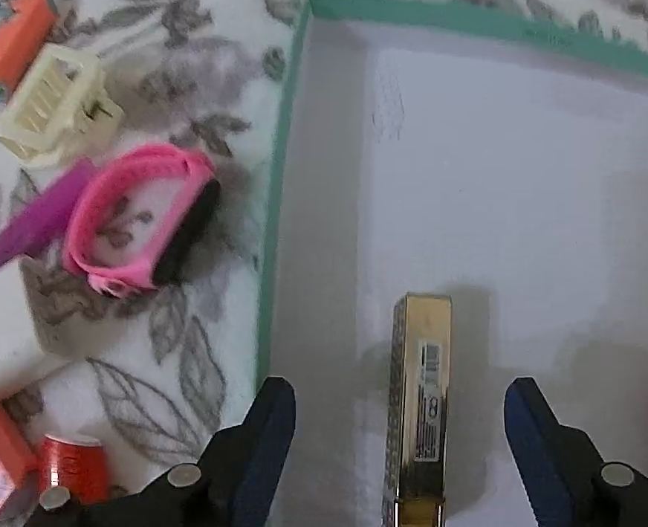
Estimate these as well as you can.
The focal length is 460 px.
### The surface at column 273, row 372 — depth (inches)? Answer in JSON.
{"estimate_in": 6.1}

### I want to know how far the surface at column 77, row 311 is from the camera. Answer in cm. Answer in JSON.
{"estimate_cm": 16.4}

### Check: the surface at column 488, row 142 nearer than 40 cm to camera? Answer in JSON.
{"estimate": true}

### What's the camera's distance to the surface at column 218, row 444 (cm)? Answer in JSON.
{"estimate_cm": 8.9}

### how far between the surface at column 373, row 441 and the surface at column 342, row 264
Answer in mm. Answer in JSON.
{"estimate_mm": 64}

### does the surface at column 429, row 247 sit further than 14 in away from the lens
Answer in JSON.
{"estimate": false}

